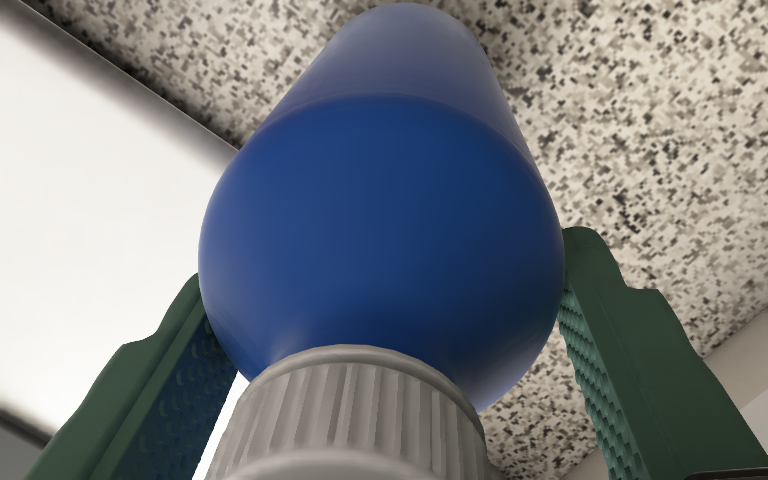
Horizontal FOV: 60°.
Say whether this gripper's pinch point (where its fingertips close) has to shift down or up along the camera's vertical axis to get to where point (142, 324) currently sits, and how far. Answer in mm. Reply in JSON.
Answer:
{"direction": "down", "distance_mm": 27}

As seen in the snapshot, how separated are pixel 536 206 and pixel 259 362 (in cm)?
5.3

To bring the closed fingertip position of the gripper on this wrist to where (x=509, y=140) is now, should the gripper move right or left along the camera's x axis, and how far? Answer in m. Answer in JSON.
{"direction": "right", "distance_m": 0.021}

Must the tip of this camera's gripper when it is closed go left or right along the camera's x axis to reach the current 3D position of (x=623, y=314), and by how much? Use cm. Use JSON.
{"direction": "right", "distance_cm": 3.7}

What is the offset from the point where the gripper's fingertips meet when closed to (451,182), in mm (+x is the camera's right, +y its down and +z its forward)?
(9, -20, -47)

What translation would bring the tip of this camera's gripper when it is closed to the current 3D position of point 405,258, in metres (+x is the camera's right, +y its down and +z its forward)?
(0.001, -0.008, -0.055)

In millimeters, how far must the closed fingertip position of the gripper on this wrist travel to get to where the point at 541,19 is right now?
151

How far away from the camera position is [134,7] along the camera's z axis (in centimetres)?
26.2

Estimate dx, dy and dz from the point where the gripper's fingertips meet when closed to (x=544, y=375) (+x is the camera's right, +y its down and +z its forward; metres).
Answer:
(0.076, 0.056, 0.171)

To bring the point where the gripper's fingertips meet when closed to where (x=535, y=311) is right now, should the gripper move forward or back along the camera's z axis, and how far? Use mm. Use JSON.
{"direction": "back", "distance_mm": 38}

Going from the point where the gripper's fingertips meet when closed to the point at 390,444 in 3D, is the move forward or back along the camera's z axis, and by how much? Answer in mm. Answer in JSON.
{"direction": "back", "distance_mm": 87}

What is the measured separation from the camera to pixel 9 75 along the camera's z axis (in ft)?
0.832

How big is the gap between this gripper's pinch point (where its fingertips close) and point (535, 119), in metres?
0.145

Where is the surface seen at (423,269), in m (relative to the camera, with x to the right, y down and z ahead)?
(0.006, 0.004, 0.097)

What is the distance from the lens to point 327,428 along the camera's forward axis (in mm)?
66

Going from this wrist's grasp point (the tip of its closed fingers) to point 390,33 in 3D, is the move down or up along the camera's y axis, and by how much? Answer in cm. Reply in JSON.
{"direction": "up", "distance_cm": 6.6}

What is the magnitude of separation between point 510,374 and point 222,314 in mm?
52

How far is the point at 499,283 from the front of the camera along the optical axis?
10.5 centimetres

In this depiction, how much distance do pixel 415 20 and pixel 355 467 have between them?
167 mm

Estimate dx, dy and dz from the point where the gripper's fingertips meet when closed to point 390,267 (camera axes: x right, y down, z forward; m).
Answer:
(-0.001, -0.007, -0.056)
